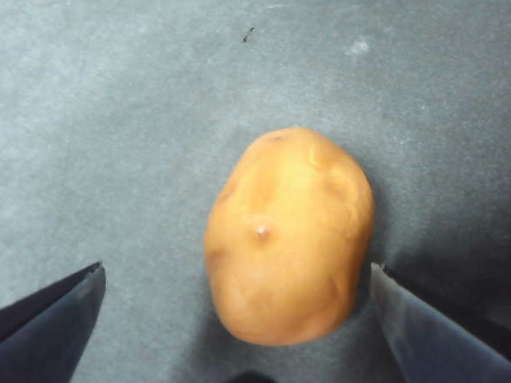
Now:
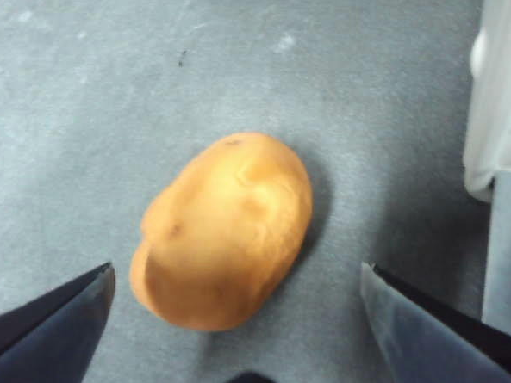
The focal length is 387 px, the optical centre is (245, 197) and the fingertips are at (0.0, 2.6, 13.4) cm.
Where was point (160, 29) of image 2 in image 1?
out of view
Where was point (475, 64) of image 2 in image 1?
out of view
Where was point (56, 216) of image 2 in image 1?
[82, 159]
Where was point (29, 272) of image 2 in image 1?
[43, 207]
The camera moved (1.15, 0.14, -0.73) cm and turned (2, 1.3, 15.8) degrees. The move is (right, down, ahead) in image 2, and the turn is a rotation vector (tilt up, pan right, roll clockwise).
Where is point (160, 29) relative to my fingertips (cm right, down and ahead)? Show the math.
In image 1: out of view, so can't triangulate
Depth: about 29.1 cm
Right of the camera: about -6.3 cm
Down from the camera: about -12.5 cm
From the fingertips = (right, down, depth) - fingertips = (-6.3, -12.5, 29.1) - (0.0, 2.6, 13.4) = (-6.3, -15.1, 15.7) cm
Between the fingers? no
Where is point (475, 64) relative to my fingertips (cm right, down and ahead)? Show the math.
In image 1: out of view, so can't triangulate
Depth: about 18.1 cm
Right of the camera = (x - centre x) * depth / focal length = (475 - 245) * 18.1 / 387 = 10.8 cm
Down from the camera = (y - centre y) * depth / focal length = (64 - 197) * 18.1 / 387 = -6.2 cm
From the fingertips = (right, down, depth) - fingertips = (10.8, -6.2, 18.1) - (0.0, 2.6, 13.4) = (10.8, -8.8, 4.7) cm
Between the fingers? no
